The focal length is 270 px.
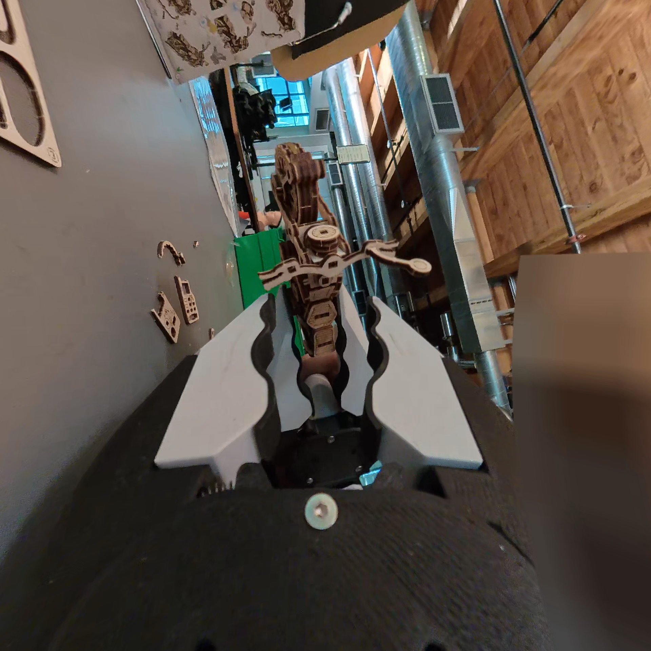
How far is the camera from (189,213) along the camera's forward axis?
10.87 inches

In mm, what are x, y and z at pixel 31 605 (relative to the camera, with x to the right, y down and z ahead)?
(-77, 73, 71)

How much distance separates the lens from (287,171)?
118mm

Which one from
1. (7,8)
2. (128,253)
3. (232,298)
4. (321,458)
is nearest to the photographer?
(7,8)

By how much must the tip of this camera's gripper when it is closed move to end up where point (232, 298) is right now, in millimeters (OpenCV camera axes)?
(-148, -29, 281)

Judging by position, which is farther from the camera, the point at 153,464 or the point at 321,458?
the point at 321,458

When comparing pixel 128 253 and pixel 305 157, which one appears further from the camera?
pixel 128 253

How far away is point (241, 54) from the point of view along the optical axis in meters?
0.302

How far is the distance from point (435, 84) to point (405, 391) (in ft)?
12.697

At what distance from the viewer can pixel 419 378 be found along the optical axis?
0.084m

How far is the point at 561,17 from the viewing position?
2.274 meters

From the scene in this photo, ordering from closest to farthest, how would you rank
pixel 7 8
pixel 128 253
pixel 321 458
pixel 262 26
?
pixel 7 8 → pixel 128 253 → pixel 321 458 → pixel 262 26

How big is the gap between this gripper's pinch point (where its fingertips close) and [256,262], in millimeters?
441

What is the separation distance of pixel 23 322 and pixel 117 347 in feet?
0.147

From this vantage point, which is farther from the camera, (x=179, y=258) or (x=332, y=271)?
(x=179, y=258)

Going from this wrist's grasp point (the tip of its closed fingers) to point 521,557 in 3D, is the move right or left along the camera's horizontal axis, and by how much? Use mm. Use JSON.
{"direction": "right", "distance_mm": 33}

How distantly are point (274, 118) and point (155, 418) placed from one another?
2.794 metres

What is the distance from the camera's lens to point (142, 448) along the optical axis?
2.53 inches

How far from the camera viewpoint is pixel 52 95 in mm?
111

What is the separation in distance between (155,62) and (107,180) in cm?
20.9

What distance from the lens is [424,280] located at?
184.69 inches

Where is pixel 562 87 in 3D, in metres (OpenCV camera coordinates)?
(1.989, -1.992, 2.290)

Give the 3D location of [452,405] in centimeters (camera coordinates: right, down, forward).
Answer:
(3.5, 2.2, 7.6)

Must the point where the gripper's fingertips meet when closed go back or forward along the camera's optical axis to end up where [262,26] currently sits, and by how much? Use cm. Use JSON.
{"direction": "forward", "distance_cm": 13.9}

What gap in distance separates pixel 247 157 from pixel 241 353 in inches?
115.50

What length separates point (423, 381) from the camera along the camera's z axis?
8.3cm

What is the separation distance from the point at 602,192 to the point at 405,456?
10.630 feet
